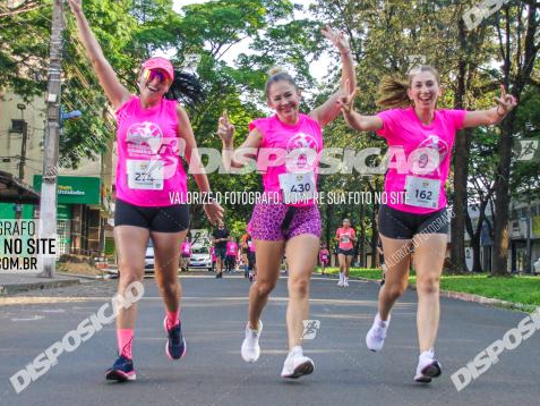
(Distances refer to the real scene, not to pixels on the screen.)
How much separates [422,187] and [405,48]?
21738 mm

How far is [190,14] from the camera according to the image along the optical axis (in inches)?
1826

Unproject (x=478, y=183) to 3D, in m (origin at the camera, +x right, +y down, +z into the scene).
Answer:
(11.62, -1.10, 53.40)

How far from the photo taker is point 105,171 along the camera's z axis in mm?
61305

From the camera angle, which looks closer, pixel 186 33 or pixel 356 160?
pixel 356 160

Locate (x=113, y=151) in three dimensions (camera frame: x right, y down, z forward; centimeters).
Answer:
(-942, -312, 5849)

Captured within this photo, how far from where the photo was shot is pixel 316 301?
1798 cm

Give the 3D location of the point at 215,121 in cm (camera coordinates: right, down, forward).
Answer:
(-254, -379, 4510)

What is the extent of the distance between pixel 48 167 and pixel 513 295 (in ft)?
41.2

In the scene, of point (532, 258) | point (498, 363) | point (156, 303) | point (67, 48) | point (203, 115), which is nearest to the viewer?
point (498, 363)

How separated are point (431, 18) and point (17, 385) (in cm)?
2272

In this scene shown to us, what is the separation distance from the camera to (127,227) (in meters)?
6.46

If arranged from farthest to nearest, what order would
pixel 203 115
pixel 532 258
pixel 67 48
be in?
pixel 532 258, pixel 203 115, pixel 67 48

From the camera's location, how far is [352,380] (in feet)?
22.0

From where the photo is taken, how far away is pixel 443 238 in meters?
6.63

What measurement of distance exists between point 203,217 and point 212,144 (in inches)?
311

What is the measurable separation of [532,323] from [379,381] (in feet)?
22.2

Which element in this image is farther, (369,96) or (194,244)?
(194,244)

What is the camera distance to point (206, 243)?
5595cm

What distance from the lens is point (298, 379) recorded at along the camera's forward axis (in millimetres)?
6601

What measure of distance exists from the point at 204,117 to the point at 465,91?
1794 centimetres

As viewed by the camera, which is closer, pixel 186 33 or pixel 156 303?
pixel 156 303

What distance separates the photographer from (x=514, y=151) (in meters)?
42.0
